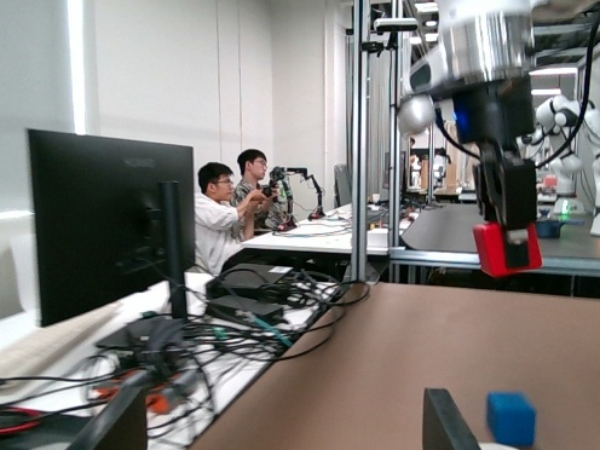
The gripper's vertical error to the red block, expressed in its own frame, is 0.9 centimeters up.
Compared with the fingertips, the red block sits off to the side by 18.2 centimeters to the right.
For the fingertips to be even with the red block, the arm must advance 30.0 centimeters.
